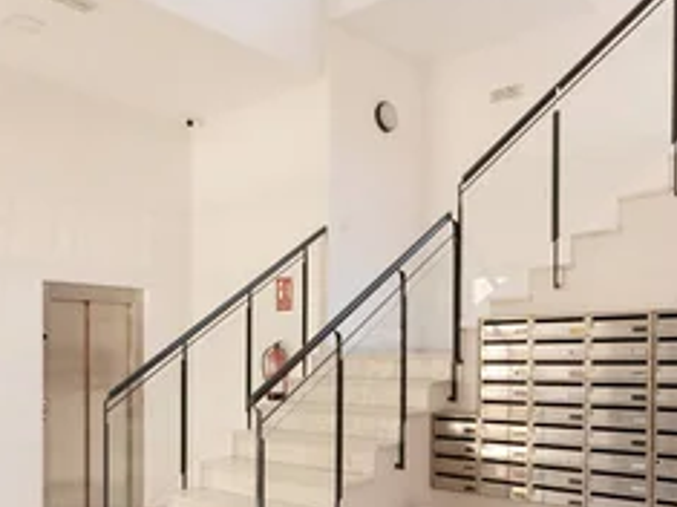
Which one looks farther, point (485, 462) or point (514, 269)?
point (514, 269)

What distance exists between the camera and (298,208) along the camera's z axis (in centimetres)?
624

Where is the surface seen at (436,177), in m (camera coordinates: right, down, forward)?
(0.85, -0.64, 6.83)

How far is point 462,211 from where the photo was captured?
5.05 meters

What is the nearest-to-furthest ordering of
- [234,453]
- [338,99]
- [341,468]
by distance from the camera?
[341,468] < [234,453] < [338,99]

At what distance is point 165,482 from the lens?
665 cm

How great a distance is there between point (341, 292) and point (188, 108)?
2.13 metres

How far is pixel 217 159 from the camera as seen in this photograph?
693 cm

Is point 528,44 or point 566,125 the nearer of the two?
point 566,125

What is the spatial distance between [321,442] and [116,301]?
8.48 ft

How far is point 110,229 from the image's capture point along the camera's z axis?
6.49m

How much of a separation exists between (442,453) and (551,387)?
0.82m

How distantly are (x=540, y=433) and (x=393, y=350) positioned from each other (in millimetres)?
1167

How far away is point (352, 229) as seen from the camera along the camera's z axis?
6.24 meters

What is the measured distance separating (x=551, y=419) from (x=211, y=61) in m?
3.41

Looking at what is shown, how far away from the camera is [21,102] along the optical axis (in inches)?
236

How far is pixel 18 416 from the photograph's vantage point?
5.84 meters

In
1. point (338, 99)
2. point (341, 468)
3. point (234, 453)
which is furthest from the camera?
point (338, 99)

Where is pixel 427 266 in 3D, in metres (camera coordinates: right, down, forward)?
(0.58, 0.10, 5.04)

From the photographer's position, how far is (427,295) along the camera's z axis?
16.5ft

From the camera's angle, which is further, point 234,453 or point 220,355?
point 220,355

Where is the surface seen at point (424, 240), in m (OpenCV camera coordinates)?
(0.53, -0.07, 4.82)

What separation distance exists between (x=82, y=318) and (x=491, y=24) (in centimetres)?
399
